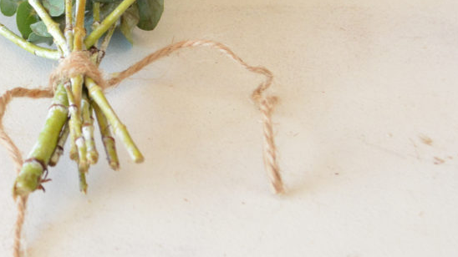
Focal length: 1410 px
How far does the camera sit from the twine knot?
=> Somewhere near 62.9 cm.
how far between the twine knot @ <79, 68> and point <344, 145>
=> Approximately 12.6 cm.
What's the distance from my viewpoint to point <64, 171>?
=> That's 61.7 cm.
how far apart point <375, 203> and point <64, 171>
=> ~13.5 cm
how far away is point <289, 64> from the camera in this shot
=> 69.3 cm, roughly.
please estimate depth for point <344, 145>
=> It's 63.8 cm away.
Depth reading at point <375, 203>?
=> 60.6 cm or so.
